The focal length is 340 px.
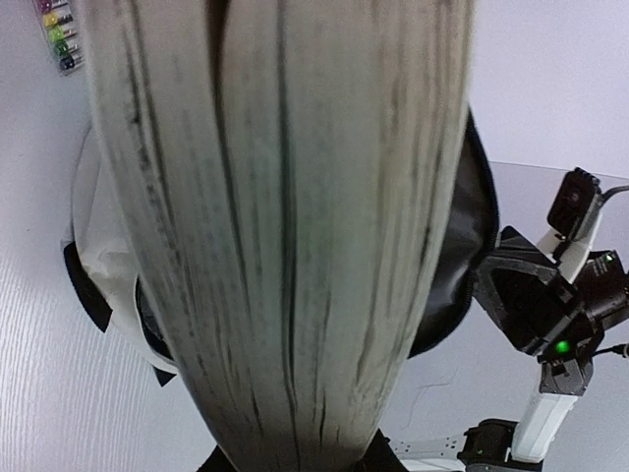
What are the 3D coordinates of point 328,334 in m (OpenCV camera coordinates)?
(0.003, 0.016, 0.049)

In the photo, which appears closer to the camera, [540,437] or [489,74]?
[540,437]

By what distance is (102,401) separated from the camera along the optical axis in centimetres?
22.9

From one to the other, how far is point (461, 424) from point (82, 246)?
0.866 metres

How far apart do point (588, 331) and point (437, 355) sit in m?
0.582

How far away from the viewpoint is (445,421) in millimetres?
701

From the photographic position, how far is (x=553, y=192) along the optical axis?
2.418 feet

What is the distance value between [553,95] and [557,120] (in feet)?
0.297

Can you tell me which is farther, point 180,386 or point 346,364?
point 180,386

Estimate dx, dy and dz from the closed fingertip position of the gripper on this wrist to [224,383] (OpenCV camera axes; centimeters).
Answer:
(-1.4, -2.5, -4.1)

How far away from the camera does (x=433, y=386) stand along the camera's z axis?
2.461 ft

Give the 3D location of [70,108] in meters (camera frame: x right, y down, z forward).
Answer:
(-0.169, -0.087, 0.188)

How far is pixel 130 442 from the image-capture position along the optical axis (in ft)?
0.821

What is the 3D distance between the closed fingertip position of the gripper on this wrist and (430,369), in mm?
810

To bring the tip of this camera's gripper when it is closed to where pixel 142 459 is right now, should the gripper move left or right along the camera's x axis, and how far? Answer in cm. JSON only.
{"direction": "left", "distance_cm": 3.4}

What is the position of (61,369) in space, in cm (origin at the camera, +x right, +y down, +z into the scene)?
(-19.1, 10.9, 19.8)

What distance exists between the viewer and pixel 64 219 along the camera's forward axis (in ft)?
0.650

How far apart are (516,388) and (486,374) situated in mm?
92

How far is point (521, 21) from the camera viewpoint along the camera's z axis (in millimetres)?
393

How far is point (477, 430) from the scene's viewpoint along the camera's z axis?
0.440 metres

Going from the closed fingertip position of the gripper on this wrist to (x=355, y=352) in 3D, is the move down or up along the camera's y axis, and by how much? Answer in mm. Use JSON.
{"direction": "up", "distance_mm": 32}

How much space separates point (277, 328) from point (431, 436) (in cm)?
5.4

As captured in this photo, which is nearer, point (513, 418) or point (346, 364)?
point (346, 364)

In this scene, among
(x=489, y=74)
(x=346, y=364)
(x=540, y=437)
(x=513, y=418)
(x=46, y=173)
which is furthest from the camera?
(x=513, y=418)

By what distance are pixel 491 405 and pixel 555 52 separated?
783 mm

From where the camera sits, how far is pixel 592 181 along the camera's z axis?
0.188m

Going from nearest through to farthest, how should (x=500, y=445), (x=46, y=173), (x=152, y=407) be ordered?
(x=46, y=173)
(x=152, y=407)
(x=500, y=445)
